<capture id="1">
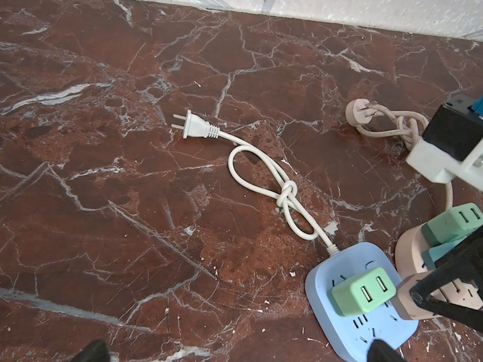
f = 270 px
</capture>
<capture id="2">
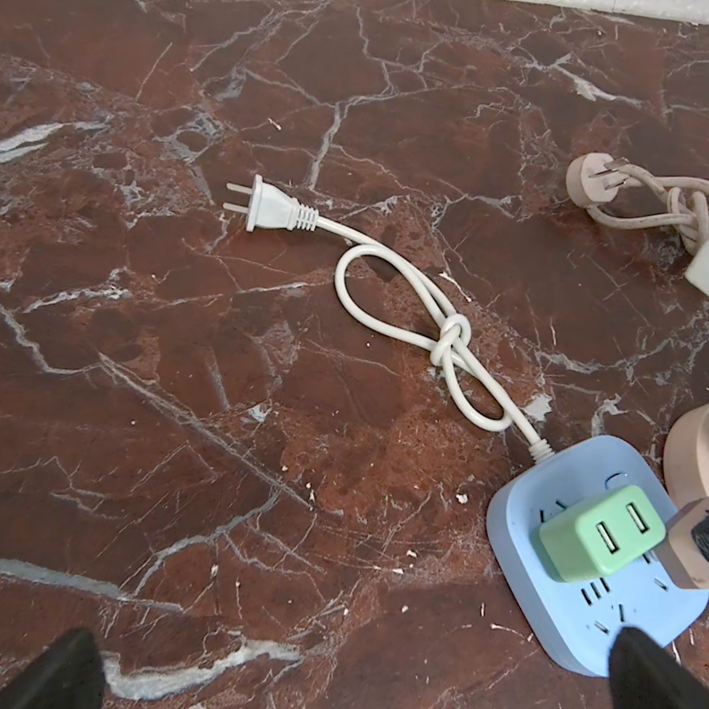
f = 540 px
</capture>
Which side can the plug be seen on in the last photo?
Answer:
right
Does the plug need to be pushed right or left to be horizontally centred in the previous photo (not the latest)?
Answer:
left
